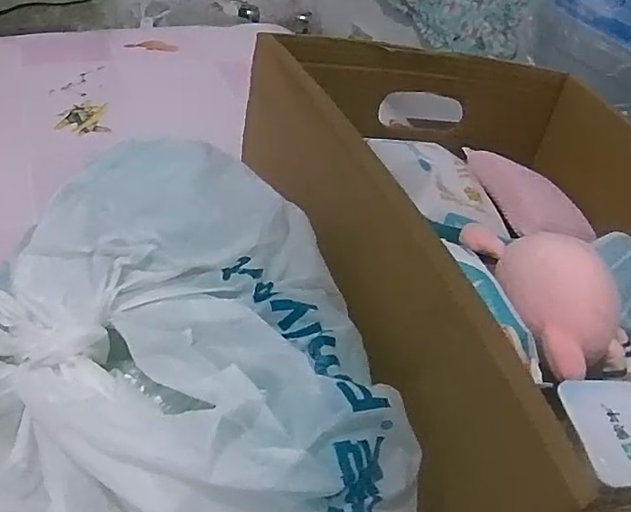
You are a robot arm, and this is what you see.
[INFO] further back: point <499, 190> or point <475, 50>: point <475, 50>
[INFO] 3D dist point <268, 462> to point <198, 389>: 3.6 cm
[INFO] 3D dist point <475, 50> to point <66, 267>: 130.9 cm
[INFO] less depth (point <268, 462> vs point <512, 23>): point <268, 462>
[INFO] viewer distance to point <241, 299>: 26.8 cm
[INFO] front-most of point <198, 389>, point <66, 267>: point <198, 389>
